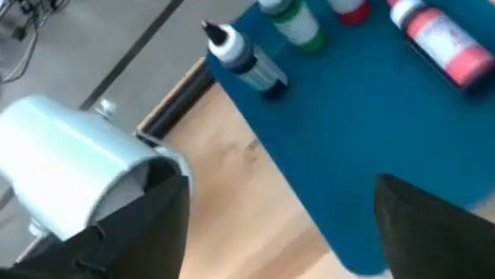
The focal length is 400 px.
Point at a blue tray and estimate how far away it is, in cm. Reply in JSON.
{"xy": [407, 134], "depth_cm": 32.9}
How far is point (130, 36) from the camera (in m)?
2.130
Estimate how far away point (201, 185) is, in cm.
42.5
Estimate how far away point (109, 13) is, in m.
2.328
